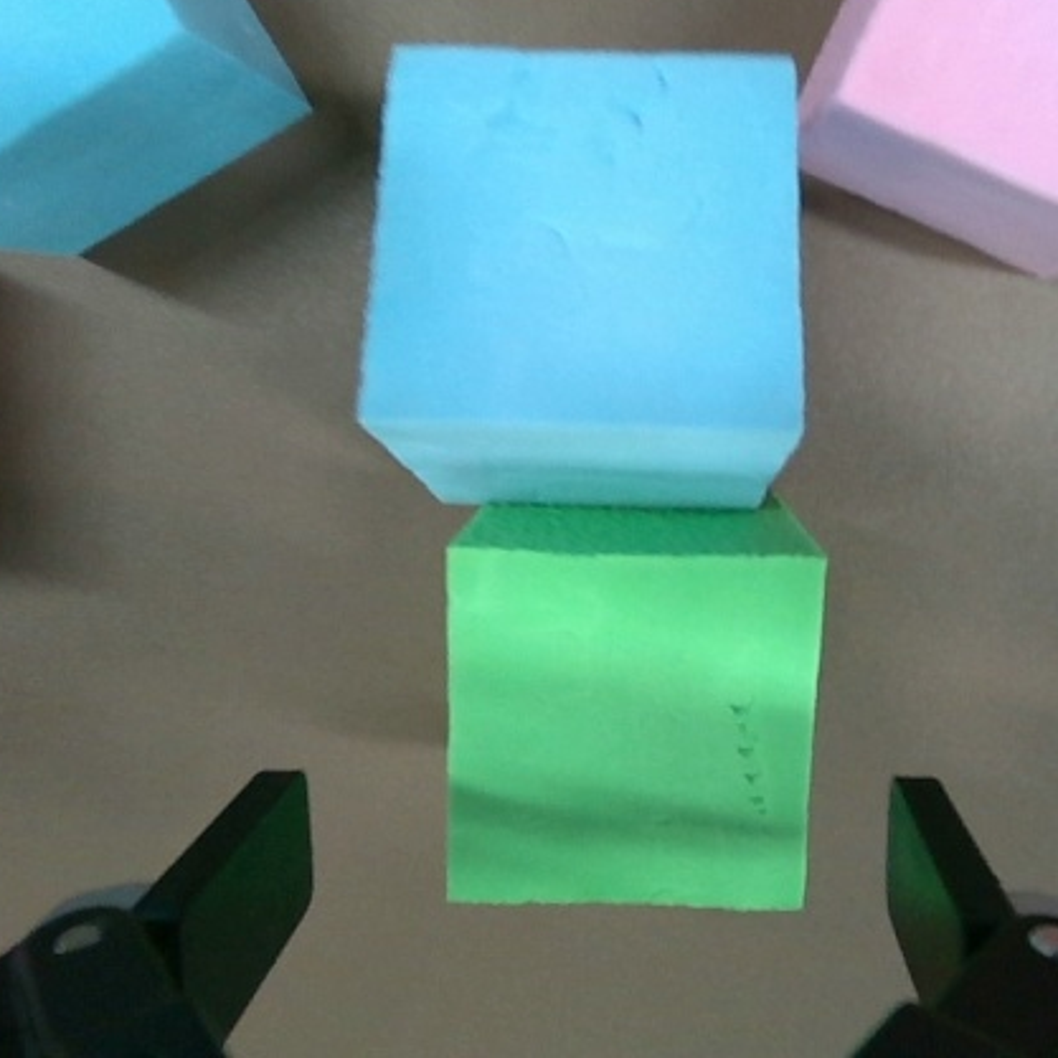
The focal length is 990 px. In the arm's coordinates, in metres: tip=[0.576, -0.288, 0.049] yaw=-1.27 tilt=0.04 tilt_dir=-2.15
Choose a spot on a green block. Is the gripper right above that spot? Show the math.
Green block: pixel (633, 645)
Going straight down, the gripper lands at: (598, 832)
Offset right in the image: about 0.006 m
Offset up in the image: about 0.038 m
Image right, in the arm's axes = (cos(yaw), sin(yaw)) = (cos(-1.27), sin(-1.27)) = (0.296, -0.955)
Image up, in the arm's axes = (-sin(yaw), cos(yaw)) = (0.955, 0.296)
Move = offset right * image right + offset up * image up = 0.006 * (0.296, -0.955) + 0.038 * (0.955, 0.296) = (0.038, 0.006) m
Goal = tip + move = (0.576, -0.288) + (0.038, 0.006) = (0.614, -0.282) m
Length of the move = sqrt(0.038^2 + 0.006^2) = 0.038 m
Lined up (within 0.02 m)? 0.038 >= 0.02, so no
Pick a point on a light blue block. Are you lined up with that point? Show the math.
Light blue block: pixel (587, 333)
Going straight down, the gripper lands at: (598, 832)
Offset right in the image: about 0.001 m
Offset up in the image: about 0.084 m
Image right, in the arm's axes = (cos(yaw), sin(yaw)) = (cos(-1.27), sin(-1.27)) = (0.296, -0.955)
Image up, in the arm's axes = (-sin(yaw), cos(yaw)) = (0.955, 0.296)
Move = offset right * image right + offset up * image up = 0.001 * (0.296, -0.955) + 0.084 * (0.955, 0.296) = (0.081, 0.024) m
Goal = tip + move = (0.576, -0.288) + (0.081, 0.024) = (0.657, -0.264) m
Length of the move = sqrt(0.081^2 + 0.024^2) = 0.084 m
Lined up (within 0.02 m)? 0.084 >= 0.02, so no
